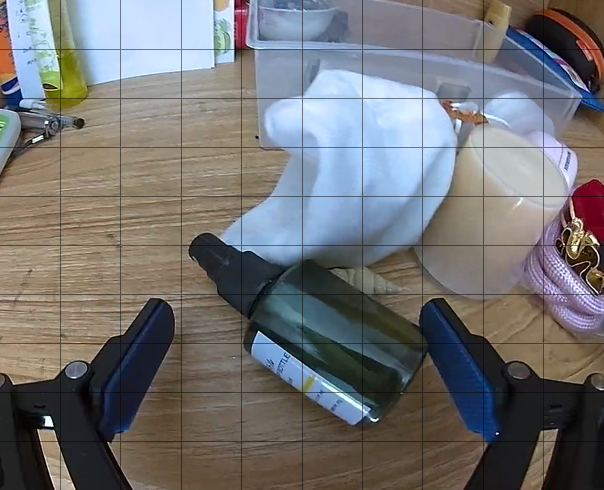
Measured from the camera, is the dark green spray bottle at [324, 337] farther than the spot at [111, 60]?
No
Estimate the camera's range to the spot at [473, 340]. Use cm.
8.4 centimeters
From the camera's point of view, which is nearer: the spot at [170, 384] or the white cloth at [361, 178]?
The white cloth at [361, 178]
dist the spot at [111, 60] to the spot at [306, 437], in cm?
33.1 centimeters
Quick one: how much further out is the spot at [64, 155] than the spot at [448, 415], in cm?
7.1 centimeters
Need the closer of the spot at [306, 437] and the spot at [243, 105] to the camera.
The spot at [306, 437]
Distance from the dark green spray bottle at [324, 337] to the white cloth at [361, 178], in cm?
4.8 centimeters
